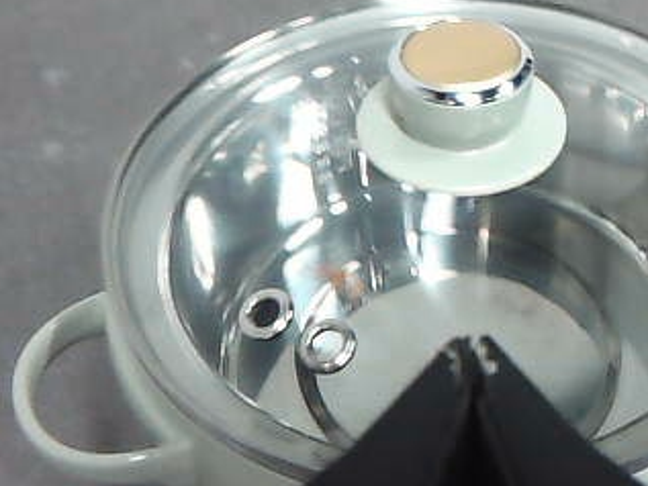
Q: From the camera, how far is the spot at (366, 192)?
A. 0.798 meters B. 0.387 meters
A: B. 0.387 meters
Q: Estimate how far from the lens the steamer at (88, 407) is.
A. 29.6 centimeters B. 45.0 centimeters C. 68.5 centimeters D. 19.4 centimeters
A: B. 45.0 centimeters
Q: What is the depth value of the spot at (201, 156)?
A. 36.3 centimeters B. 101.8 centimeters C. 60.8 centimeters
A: A. 36.3 centimeters
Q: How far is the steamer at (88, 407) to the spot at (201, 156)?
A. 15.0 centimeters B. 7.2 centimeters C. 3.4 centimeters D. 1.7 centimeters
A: A. 15.0 centimeters
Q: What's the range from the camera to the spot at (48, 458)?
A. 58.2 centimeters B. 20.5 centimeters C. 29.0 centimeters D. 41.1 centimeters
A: C. 29.0 centimeters
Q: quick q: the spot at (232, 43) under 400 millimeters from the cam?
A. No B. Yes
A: A. No
